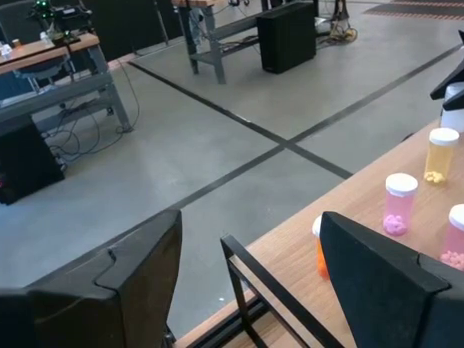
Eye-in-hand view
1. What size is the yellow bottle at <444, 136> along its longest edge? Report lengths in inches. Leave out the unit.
2.5
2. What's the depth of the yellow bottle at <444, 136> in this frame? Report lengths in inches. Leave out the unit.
13.6
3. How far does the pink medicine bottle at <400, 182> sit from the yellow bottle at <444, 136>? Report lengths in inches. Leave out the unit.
3.9
